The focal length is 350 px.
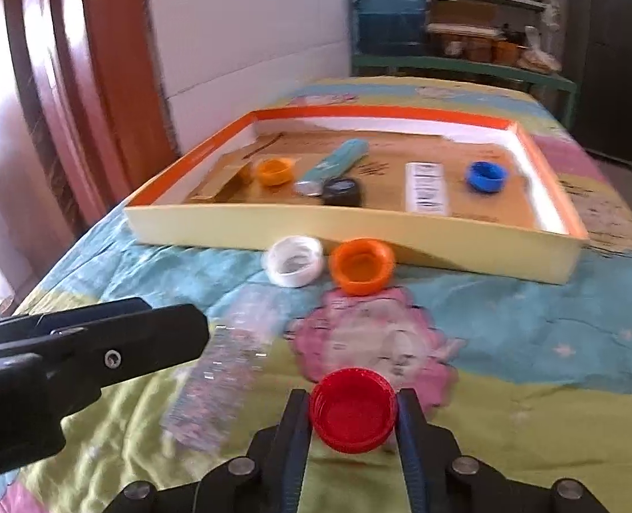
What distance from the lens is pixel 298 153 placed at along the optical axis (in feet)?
1.103

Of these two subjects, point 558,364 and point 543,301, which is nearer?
point 558,364

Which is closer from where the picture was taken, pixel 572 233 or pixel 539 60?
pixel 572 233

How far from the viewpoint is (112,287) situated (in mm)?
215

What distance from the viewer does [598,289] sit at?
16.0 cm

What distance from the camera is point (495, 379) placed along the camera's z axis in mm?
128

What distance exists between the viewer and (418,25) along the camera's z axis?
41.21 inches

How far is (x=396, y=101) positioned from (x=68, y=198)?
530 mm

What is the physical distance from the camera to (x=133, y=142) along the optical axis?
354 mm

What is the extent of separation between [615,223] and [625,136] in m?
2.269

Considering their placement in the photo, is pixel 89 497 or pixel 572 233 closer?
pixel 89 497

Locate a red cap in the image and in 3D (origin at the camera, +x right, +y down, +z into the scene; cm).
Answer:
[354, 410], at (1.3, 5.2, 11.0)

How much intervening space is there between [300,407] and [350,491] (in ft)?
0.123

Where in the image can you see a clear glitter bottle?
(222, 381)

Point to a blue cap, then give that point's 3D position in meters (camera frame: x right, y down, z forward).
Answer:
(486,177), at (0.136, -0.069, 0.258)

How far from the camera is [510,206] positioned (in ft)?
0.758

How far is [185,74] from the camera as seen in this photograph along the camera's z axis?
0.405 meters

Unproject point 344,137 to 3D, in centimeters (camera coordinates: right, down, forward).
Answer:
(2.8, -13.1, 36.7)

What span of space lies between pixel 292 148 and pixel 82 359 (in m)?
0.312

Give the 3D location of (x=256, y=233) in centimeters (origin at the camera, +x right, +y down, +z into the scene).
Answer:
(-3.7, -1.5, 21.2)

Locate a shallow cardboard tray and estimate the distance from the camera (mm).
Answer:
(347, 233), 191 mm
